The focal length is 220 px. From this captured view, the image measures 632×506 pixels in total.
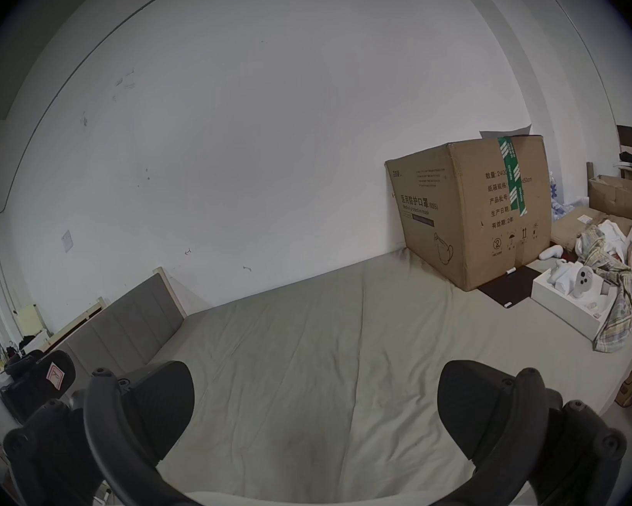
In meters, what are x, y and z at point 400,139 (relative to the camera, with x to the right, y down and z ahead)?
(0.462, -0.629, 1.056)

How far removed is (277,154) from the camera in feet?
3.53

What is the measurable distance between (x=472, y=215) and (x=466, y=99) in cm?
105.3

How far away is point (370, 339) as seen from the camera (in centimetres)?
61.6

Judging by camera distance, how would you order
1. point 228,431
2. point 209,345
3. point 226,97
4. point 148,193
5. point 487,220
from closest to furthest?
1. point 228,431
2. point 487,220
3. point 209,345
4. point 226,97
5. point 148,193

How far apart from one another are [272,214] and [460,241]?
35.70 inches

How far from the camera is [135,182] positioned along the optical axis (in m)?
1.06

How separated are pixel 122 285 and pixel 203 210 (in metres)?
0.99

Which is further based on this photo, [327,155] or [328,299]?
[327,155]

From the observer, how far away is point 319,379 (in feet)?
1.73

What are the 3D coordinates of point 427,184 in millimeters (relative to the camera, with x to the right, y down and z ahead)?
(418, -262, 738)

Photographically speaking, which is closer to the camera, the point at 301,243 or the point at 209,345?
the point at 209,345

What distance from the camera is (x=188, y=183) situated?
1091mm

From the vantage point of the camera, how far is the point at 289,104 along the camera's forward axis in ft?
3.28

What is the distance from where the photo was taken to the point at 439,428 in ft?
0.94

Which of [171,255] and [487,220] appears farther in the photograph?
[171,255]

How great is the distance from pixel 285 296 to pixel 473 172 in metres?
0.98

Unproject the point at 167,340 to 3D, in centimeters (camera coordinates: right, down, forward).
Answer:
(-87.1, 50.6, 103.0)

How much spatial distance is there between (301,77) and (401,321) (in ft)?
4.15

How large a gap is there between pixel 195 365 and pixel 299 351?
46.0 centimetres

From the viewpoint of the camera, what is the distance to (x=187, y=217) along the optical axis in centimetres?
114.4

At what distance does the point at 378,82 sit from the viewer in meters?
0.96

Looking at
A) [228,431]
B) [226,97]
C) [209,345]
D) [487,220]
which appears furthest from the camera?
[226,97]
